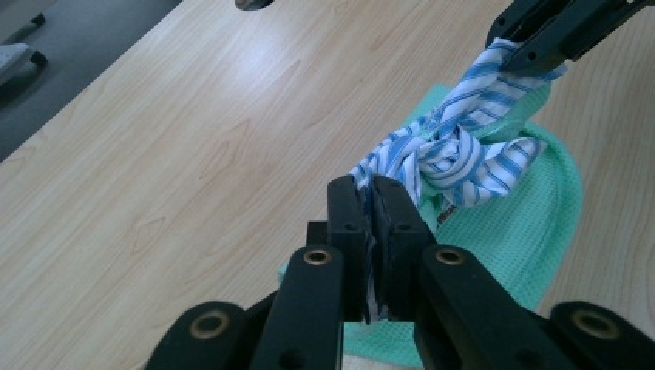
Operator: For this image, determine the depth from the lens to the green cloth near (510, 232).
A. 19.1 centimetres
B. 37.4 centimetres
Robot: A
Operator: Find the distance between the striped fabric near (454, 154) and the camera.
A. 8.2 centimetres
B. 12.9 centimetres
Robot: B
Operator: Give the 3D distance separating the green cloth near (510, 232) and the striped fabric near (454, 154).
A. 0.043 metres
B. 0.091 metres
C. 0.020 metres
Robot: B
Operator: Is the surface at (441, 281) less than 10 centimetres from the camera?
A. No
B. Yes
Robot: B
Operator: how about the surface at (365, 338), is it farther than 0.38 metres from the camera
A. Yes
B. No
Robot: B
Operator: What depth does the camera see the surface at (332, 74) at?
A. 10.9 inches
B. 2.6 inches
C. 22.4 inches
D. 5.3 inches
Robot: A
